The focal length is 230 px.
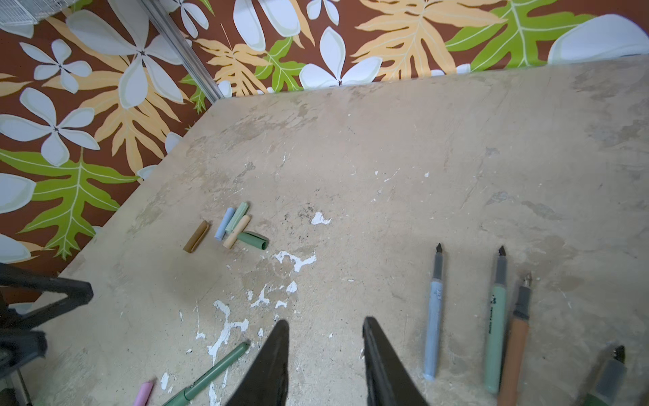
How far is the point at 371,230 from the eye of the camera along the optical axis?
11.79 inches

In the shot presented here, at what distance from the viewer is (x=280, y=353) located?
8.0 centimetres

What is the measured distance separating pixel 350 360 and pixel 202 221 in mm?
328

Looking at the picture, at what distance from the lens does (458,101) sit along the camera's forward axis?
376 mm

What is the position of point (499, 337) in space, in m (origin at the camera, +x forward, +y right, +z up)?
(0.193, 0.149, -0.108)

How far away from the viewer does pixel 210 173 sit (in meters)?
0.519

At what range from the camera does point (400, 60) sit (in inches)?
18.66

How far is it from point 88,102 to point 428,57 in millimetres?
772

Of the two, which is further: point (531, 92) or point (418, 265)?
point (531, 92)

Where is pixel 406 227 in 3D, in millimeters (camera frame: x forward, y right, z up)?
(286, 104, -30)

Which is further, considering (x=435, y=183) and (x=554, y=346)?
(x=435, y=183)

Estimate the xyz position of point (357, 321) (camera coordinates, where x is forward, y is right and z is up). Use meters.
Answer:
(0.247, 0.036, -0.121)

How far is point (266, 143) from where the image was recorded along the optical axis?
50.6 cm

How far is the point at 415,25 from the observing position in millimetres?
416

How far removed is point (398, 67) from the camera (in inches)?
19.09

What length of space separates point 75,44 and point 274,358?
792 millimetres

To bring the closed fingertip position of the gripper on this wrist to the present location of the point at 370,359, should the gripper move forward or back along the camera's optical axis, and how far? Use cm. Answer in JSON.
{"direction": "back", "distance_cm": 2.4}

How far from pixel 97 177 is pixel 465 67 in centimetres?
86.7

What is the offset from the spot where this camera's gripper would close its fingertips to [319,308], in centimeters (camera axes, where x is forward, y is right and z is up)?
(17.4, -0.3, -6.7)

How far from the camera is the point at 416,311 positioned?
23.3 cm

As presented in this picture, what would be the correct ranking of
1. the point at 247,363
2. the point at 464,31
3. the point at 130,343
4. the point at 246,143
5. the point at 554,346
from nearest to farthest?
1. the point at 554,346
2. the point at 247,363
3. the point at 130,343
4. the point at 464,31
5. the point at 246,143

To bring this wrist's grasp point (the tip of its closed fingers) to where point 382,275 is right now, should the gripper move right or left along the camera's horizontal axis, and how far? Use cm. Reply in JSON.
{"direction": "right", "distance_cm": 6.9}

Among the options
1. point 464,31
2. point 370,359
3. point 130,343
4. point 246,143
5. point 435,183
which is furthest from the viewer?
point 246,143

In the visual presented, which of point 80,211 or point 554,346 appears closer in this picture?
point 554,346

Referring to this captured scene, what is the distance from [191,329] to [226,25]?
0.644 m

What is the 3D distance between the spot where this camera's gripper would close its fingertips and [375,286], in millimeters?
181

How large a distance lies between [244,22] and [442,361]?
70.8 centimetres
